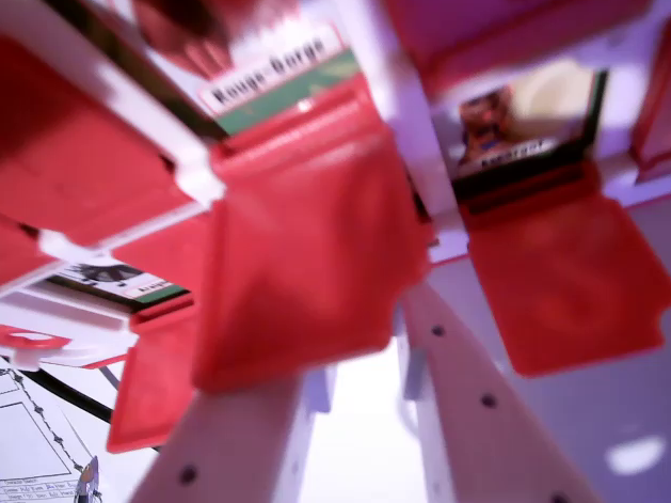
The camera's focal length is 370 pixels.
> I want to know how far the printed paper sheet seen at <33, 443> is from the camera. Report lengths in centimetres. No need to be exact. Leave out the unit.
17
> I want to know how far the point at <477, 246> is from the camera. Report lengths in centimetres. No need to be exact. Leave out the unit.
7
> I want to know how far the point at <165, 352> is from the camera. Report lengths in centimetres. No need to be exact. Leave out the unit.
10
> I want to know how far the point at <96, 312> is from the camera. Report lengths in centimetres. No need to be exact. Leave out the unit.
10
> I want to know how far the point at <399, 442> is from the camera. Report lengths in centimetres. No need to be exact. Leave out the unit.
13
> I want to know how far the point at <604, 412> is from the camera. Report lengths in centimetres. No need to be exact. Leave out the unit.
11
